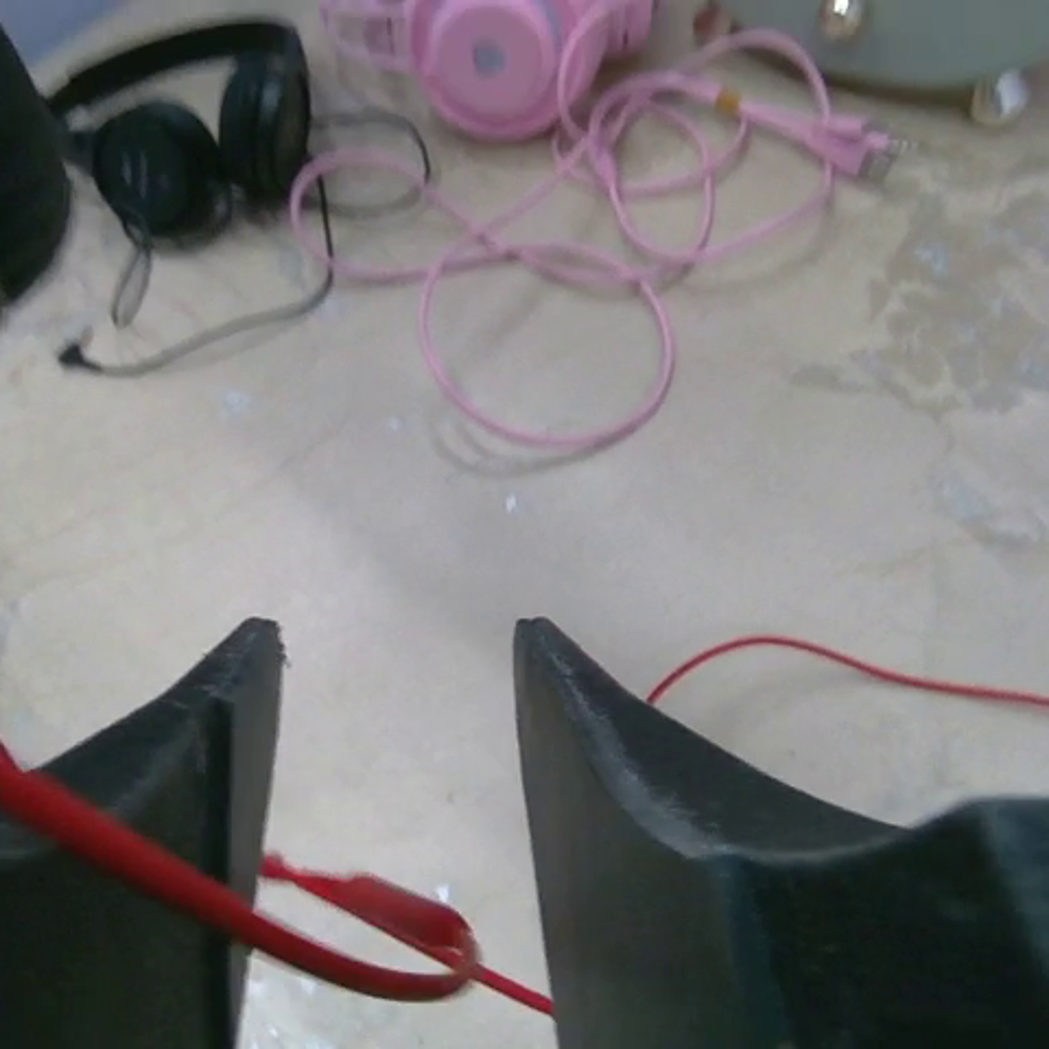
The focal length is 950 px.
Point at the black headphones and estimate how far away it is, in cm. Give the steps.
Position in the image: (160, 164)
Endpoints: (91, 173), (306, 82)
Span in pixels = √((306 - 91)² + (173 - 82)²) = 233 px
Actual span ≈ 12.6 cm
Distance from the camera = focal length · actual span / span in pixels = 950 · 12.6 / 233 = 51.4 cm
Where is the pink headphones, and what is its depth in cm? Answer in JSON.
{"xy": [481, 49], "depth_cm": 47.3}
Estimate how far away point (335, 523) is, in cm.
43.2
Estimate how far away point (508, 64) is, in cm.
47.5
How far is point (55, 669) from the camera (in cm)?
42.2
